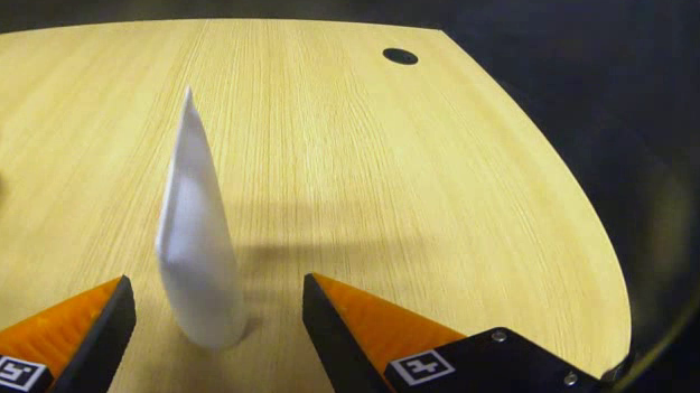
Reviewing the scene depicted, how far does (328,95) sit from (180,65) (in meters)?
0.202

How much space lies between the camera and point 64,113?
0.297 m

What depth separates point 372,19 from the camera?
0.555 meters

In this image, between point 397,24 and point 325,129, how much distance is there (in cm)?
35.2

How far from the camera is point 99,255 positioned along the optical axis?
213mm

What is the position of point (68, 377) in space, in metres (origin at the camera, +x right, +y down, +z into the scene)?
(-0.066, 0.063, 0.065)

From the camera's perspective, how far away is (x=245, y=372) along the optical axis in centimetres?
19.0

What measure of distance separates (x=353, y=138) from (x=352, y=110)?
2.03 inches

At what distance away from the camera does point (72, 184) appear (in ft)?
0.801

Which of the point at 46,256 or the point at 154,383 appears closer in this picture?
the point at 154,383

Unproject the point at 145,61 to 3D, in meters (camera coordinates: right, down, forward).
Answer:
(-0.267, -0.205, 0.391)

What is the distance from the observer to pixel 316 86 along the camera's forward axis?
1.346 feet

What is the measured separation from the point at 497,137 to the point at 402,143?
13.2 cm

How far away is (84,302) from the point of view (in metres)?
0.107

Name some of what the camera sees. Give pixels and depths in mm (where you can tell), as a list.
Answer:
- white tube (195, 243)
- wooden table (408, 165): 345 mm

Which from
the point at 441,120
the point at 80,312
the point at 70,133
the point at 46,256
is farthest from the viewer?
the point at 441,120

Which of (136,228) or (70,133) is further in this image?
(70,133)

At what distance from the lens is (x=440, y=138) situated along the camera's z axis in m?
0.382
